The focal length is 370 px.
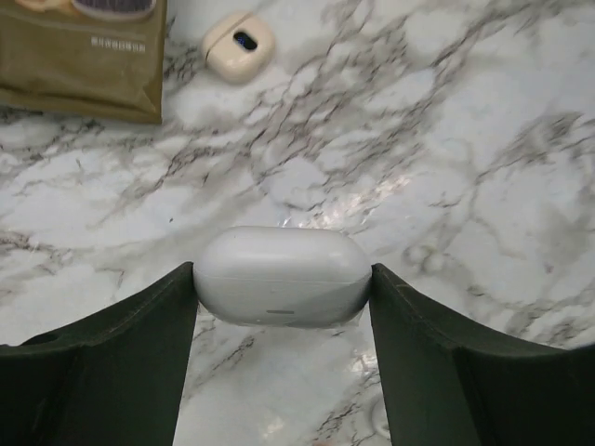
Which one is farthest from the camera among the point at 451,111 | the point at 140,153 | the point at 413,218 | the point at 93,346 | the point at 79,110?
the point at 451,111

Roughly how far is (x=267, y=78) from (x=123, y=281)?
183 mm

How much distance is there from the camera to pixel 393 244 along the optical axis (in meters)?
0.271

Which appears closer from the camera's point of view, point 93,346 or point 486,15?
point 93,346

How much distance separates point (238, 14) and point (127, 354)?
0.261 meters

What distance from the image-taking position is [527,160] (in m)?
0.308

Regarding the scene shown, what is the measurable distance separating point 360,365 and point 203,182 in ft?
0.551

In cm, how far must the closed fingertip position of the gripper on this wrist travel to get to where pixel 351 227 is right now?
13.0

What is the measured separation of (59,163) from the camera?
0.245 m

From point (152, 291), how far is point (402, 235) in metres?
0.204

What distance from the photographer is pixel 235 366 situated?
235 mm

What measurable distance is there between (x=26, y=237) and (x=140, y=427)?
0.656 ft

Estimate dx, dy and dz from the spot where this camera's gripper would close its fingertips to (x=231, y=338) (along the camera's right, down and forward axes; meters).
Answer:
(-0.038, 0.054, 0.090)

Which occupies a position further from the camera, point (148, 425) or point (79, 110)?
point (79, 110)

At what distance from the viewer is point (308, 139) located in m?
0.279

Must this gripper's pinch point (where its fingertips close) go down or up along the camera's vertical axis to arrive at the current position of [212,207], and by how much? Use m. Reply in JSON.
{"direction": "up", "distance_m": 0.033}

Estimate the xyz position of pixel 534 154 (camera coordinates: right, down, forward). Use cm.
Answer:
(20.2, -6.3, 31.1)

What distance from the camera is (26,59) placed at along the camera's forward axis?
221 millimetres

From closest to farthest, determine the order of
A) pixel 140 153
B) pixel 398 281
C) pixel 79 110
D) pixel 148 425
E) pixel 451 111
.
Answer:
pixel 148 425
pixel 398 281
pixel 79 110
pixel 140 153
pixel 451 111

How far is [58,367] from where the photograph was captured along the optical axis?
0.060 m

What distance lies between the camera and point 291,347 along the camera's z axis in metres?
0.244

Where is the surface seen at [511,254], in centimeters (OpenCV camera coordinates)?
(16.8, 2.1, 28.6)

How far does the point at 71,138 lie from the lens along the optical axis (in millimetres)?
250

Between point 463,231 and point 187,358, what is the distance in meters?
0.231

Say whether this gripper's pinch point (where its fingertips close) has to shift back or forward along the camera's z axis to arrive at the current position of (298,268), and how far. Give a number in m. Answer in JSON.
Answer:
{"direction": "back", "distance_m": 0.023}

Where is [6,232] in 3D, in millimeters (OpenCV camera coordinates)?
(-188, 3, 231)

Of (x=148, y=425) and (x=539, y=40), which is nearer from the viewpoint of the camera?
(x=148, y=425)
